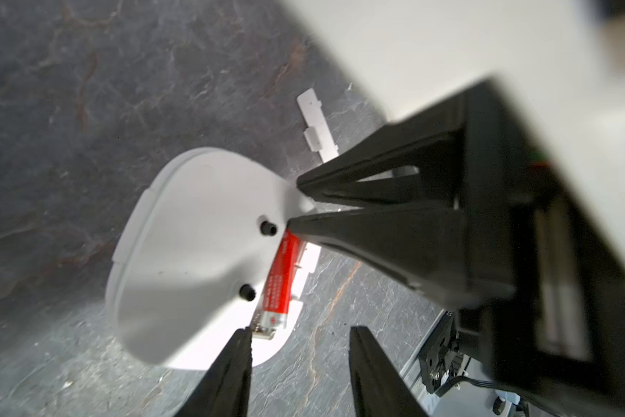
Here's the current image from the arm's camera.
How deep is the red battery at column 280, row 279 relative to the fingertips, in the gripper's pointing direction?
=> 3.0 centimeters along the approach axis.
